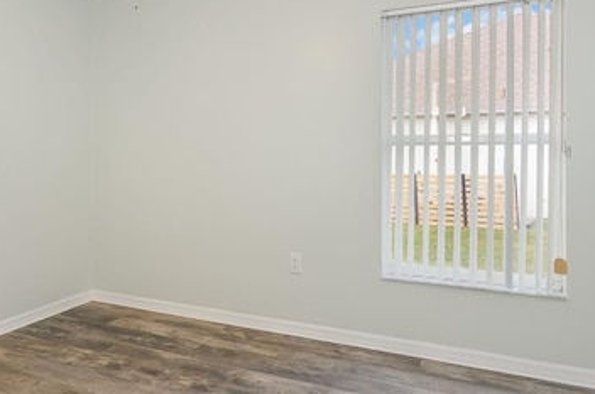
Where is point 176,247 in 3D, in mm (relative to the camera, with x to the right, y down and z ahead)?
(-908, 370, 3446)

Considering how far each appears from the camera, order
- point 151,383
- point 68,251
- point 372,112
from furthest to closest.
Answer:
point 68,251 → point 372,112 → point 151,383

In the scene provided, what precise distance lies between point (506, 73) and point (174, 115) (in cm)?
212

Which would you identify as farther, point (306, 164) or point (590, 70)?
point (306, 164)

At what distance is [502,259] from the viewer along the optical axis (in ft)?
9.24

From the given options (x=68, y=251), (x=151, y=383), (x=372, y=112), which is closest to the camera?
(x=151, y=383)

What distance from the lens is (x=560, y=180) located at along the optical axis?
8.81 ft

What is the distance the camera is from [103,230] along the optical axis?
144 inches

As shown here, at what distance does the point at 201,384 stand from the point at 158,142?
1.77 metres

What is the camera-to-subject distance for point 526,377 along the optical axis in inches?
109

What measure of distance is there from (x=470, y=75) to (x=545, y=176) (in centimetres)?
65

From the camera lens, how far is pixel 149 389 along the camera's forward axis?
2358mm

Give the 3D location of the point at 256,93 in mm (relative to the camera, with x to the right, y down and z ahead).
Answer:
(-293, -703, 3150)

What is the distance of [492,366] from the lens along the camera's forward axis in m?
2.84

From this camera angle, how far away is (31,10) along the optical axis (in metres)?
2.97

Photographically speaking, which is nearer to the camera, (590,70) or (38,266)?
(590,70)

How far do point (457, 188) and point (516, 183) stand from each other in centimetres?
29

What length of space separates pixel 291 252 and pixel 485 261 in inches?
43.8

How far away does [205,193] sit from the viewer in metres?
3.34

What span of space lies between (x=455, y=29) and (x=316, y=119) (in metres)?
0.92

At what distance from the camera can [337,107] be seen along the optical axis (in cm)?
299

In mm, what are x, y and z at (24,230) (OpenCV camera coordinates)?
(-1901, 239, 3063)
